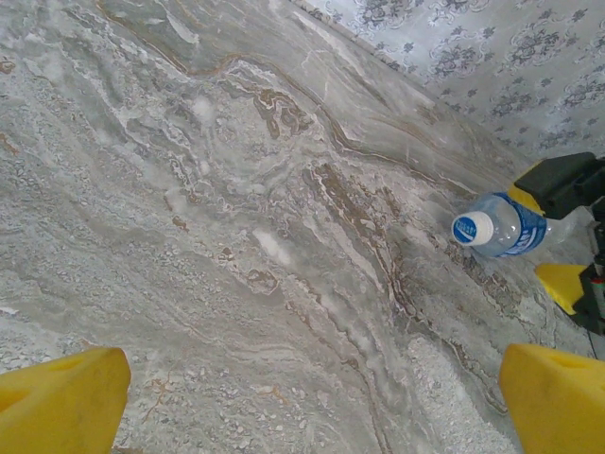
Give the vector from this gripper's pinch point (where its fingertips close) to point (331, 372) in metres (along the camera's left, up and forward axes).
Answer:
(-0.015, -0.061, 0.154)

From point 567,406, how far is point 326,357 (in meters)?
0.190

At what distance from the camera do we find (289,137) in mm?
301

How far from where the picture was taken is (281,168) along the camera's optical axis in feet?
0.932

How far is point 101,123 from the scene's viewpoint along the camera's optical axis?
0.221 metres

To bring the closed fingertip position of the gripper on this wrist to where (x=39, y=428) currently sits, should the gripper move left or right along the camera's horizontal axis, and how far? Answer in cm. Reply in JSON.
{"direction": "left", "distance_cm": 4.9}

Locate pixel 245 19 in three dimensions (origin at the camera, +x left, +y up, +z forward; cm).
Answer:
(5.4, 18.2, 32.1)

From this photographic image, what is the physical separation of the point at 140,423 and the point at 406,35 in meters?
0.442

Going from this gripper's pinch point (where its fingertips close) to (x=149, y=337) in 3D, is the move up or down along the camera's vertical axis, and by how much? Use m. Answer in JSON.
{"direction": "down", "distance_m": 0.023}

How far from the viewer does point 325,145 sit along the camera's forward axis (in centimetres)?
32.0

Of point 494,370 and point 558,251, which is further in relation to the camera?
point 558,251

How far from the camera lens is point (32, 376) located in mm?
74

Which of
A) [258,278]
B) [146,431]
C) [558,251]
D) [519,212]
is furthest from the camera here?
[558,251]

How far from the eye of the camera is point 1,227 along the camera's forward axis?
0.177 metres

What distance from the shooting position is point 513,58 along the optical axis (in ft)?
1.429

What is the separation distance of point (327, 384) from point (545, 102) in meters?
0.478

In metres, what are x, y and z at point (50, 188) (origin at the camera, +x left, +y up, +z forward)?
(0.136, 0.021, 0.194)

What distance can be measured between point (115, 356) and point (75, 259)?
125 millimetres

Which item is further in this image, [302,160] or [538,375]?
[302,160]

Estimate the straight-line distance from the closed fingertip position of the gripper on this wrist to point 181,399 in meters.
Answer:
0.133

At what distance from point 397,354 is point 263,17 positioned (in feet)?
1.025

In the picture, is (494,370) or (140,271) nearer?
(140,271)

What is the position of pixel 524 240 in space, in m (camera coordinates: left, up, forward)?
(-0.198, -0.012, 0.336)

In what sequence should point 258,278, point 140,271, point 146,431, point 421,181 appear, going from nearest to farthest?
point 146,431
point 140,271
point 258,278
point 421,181

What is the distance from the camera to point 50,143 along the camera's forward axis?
0.202m

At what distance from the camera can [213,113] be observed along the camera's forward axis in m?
0.268

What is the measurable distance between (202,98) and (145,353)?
17.6cm
